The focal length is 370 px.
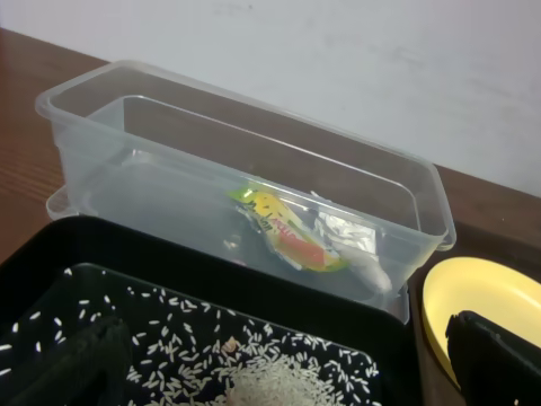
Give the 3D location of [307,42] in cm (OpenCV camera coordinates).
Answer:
(5.4, -23.8, 54.0)

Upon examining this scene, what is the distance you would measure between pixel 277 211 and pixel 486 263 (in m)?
0.253

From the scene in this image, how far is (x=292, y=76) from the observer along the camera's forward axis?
22.46 inches

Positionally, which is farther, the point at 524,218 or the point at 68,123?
the point at 524,218

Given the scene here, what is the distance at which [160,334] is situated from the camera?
0.256 meters

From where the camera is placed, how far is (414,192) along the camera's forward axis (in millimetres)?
343

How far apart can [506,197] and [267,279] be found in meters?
0.486

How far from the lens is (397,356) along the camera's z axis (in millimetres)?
261

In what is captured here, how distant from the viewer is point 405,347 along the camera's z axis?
0.257 metres

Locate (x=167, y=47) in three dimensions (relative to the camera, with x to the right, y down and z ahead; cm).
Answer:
(-16.3, -24.5, 58.4)

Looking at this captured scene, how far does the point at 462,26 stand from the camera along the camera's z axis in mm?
489

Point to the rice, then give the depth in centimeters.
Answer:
[284,378], 24.9 centimeters

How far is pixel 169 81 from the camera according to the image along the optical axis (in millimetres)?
362

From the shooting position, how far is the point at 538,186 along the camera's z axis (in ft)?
1.932

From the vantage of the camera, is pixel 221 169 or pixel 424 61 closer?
pixel 221 169

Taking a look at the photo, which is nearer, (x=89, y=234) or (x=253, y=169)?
(x=89, y=234)

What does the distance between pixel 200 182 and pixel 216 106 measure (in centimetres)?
12.7

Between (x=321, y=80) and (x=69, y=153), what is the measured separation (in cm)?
39.5
